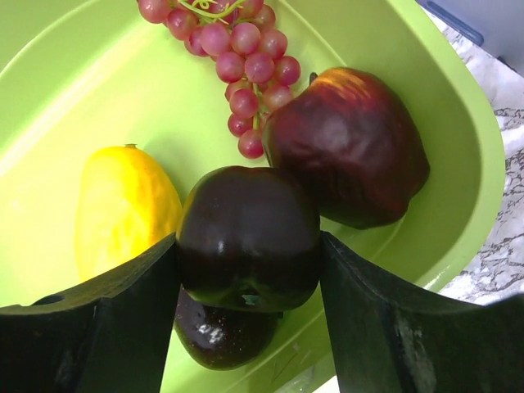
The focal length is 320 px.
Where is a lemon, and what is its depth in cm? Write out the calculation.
Position in the image: (124, 205)
Edges: (75, 223), (169, 179)
Size in the image = sqrt((169 - 75)**2 + (223 - 179)**2) = 104 px
Real size ~ 6.0 cm
Depth = focal length * real size / size in the image = 320 * 6.0 / 104 = 18.5 cm
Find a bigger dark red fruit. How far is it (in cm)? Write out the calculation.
Position in the image: (348, 151)
Edges: (299, 96), (408, 202)
Size in the image = sqrt((408 - 299)**2 + (202 - 96)**2) = 152 px
Real size ~ 7.3 cm
Depth = focal length * real size / size in the image = 320 * 7.3 / 152 = 15.4 cm
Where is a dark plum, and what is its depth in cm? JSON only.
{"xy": [246, 218], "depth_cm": 11.8}
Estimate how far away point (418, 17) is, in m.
0.132
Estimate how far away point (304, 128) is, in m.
0.151
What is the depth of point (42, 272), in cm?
25.3
